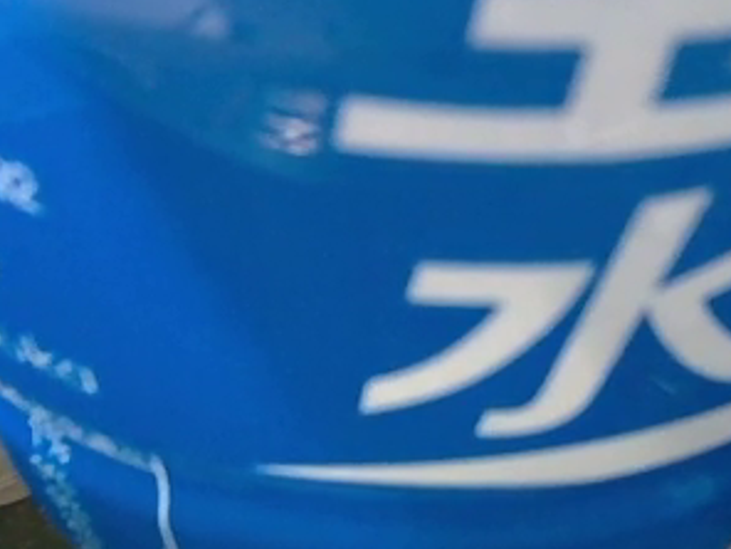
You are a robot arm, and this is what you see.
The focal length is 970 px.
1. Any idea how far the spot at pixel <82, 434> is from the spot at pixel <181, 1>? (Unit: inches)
1.2
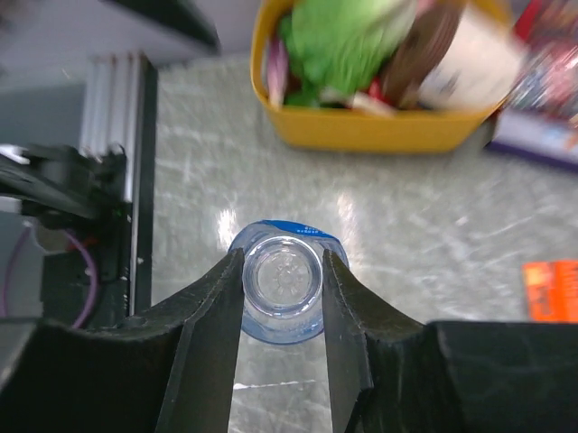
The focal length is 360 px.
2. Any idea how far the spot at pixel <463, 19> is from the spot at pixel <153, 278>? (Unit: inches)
19.3
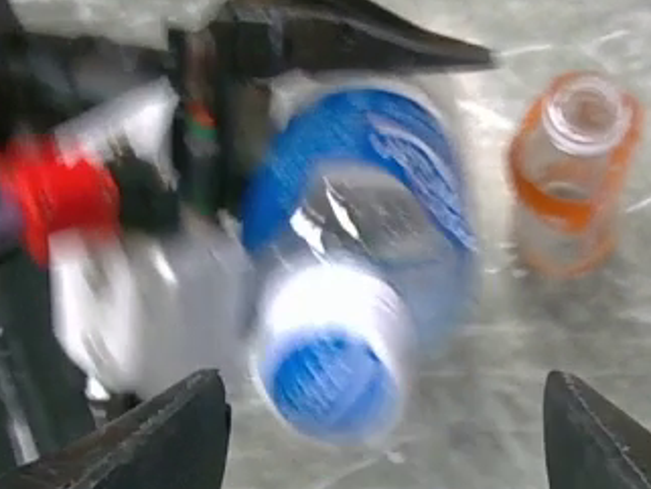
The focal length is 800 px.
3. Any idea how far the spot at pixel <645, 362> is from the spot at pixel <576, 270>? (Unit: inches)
2.9
